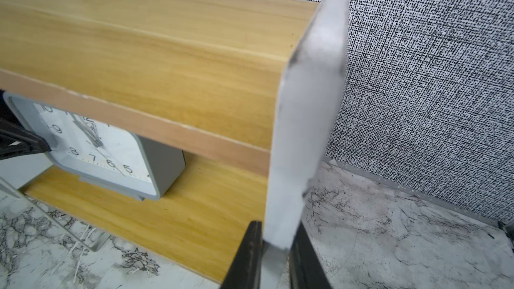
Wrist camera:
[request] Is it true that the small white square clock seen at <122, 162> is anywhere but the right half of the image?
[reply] Yes
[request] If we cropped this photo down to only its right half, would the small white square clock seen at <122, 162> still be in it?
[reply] No
